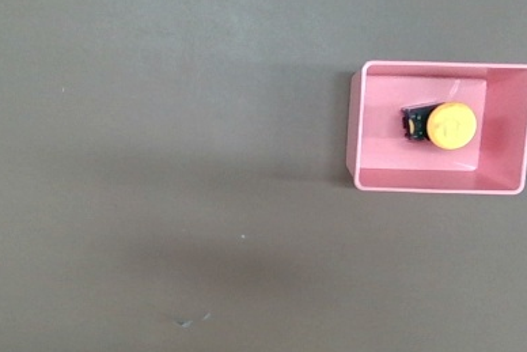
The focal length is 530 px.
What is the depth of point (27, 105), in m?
0.52
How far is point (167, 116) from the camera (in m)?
0.52
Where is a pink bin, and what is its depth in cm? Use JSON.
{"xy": [386, 162], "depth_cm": 51.3}
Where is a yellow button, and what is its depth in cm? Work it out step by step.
Position in the image: (452, 124)
Edges: (427, 125), (476, 125)
Size in the image = 476 − 427 = 49 px
Real size ≈ 4.0 cm
Depth = focal length × real size / size in the image = 530 × 4.0 / 49 = 43.3 cm
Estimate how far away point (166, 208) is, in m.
0.53
